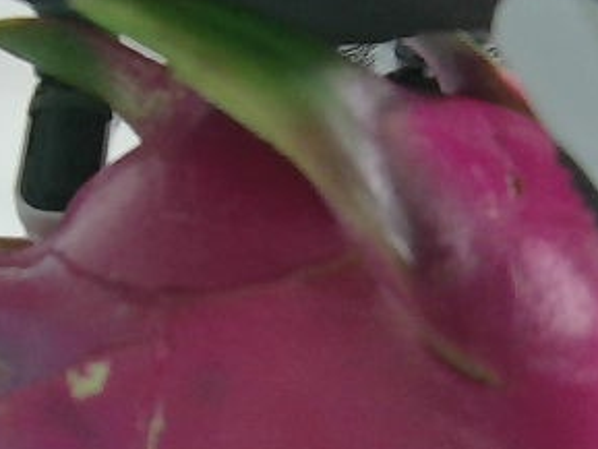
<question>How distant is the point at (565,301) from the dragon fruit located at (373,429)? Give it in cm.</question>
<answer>2.5</answer>
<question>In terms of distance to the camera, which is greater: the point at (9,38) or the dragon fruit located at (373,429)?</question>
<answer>point at (9,38)</answer>
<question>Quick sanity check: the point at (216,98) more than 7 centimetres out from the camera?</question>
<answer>Yes.</answer>
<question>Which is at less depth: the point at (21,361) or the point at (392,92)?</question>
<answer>point at (392,92)</answer>
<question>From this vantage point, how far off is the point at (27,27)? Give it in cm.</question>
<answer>14.9</answer>
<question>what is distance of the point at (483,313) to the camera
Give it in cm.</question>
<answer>10.3</answer>
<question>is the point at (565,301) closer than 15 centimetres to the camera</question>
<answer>Yes.</answer>
